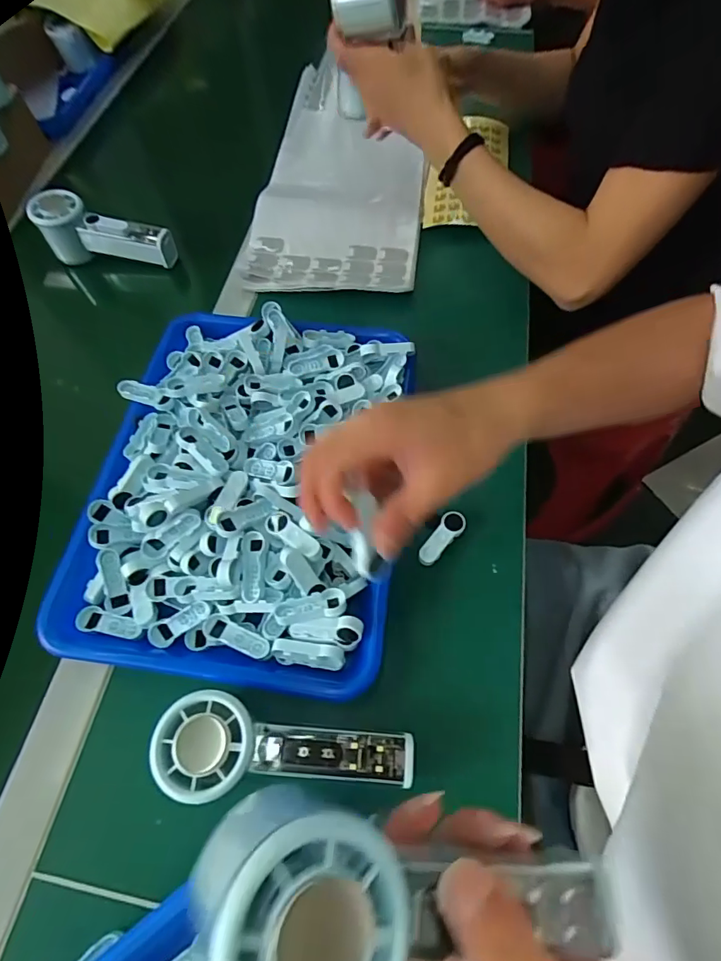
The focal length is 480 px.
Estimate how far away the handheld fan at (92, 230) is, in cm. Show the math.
Edge pixels: (25, 208), (174, 266)
True size ≈ 17.6 cm
Size in the image = sqrt((174 - 25)^2 + (266 - 208)^2) = 160 px
Depth = focal length * true size / size in the image = 480 * 17.6 / 160 = 52.8 cm
